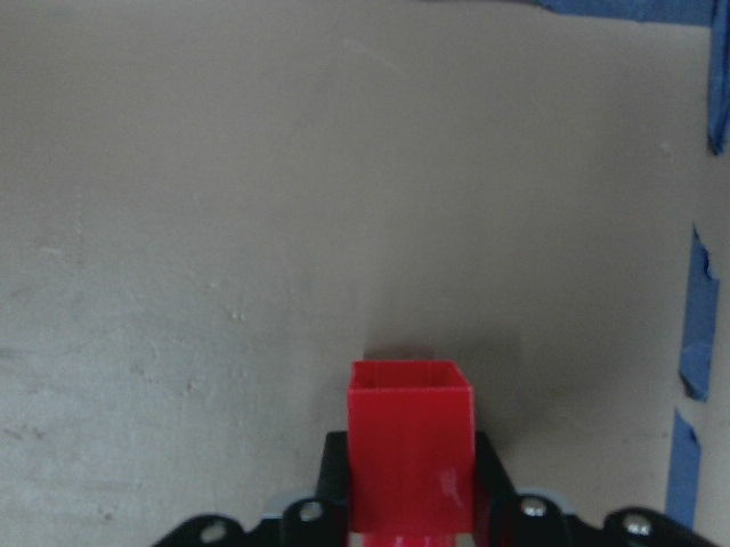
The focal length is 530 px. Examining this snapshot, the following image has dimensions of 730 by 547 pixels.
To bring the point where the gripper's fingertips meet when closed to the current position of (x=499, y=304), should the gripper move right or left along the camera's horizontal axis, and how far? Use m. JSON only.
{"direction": "right", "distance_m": 0.029}

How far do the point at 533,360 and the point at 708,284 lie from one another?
2.36 inches

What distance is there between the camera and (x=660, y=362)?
0.167m

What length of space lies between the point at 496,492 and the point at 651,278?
0.288ft

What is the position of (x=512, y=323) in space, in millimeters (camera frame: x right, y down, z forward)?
(45, 15, 166)

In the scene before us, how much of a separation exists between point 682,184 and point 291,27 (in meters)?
0.129

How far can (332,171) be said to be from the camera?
162mm

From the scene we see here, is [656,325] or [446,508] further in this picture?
[656,325]

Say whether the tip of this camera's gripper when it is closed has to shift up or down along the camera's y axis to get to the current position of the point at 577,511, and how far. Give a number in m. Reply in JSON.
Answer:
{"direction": "down", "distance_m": 0.019}

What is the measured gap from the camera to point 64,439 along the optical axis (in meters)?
0.166

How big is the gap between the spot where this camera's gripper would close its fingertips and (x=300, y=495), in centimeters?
3.6

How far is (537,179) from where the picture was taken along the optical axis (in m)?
0.163

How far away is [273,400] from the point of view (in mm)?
166

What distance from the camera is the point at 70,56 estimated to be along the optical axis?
158mm

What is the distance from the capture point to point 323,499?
117 mm

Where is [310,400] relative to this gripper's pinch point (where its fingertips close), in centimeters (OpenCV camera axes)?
(-2.9, -1.8, 0.6)

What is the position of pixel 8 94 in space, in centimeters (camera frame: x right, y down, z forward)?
(-10.8, -5.4, 15.9)

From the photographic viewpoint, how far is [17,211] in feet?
0.528

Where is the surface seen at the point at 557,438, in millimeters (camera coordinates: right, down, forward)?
(60, 52, 168)

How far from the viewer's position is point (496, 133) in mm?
162

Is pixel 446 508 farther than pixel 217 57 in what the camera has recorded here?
No

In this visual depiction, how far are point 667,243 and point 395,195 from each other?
0.086m

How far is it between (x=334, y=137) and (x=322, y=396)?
8.0 cm

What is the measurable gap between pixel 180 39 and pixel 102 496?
5.67 inches
